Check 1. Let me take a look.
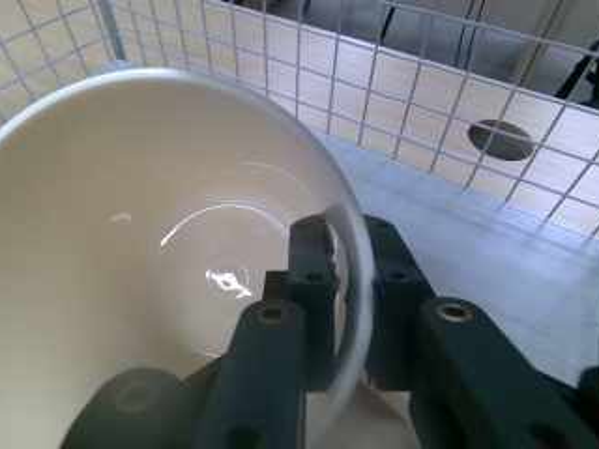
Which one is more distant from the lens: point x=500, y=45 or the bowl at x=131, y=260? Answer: Point x=500, y=45 lies farther out.
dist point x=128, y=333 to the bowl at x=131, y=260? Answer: Approximately 3.0 cm.
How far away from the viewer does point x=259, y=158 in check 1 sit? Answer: The camera is 14.3 cm from point x=259, y=158 in check 1.
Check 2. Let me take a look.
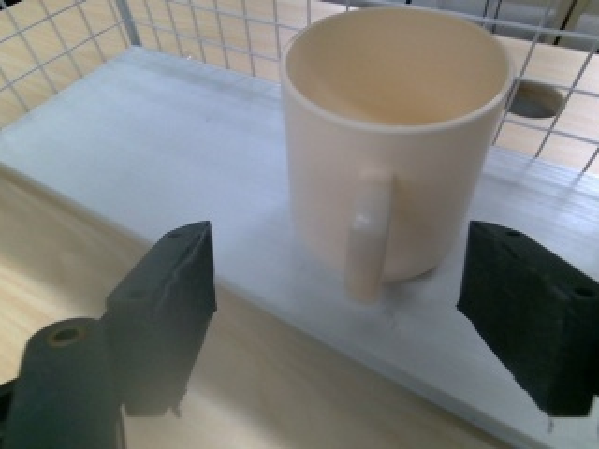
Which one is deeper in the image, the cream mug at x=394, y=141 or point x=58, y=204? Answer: Point x=58, y=204 is deeper.
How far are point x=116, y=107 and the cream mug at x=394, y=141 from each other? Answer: That's roughly 24.8 cm.
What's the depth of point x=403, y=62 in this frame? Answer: It's 17.7 cm away.
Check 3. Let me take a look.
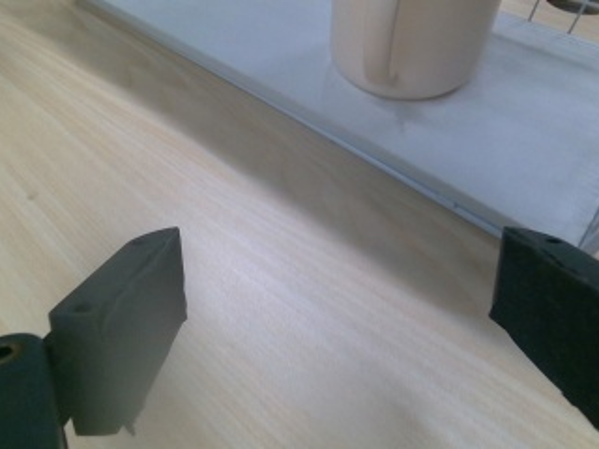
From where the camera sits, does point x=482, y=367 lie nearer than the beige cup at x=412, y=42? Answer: Yes
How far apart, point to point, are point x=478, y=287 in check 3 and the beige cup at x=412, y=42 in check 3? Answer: My estimate is 11.3 cm.
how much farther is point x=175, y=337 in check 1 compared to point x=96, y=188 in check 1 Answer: 2.3 cm behind.
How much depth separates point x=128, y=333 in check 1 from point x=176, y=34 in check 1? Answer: 24.5 cm, approximately.
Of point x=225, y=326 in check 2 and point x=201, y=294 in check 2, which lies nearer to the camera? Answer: Closer: point x=201, y=294 in check 2
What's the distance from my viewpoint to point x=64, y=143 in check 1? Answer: I'd estimate 11.8 cm.
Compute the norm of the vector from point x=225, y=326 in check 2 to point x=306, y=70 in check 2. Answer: It's about 12.4 cm.
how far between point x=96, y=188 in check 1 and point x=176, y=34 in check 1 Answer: My estimate is 32.5 cm.
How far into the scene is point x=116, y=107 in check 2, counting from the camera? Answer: Roughly 30.0 cm.
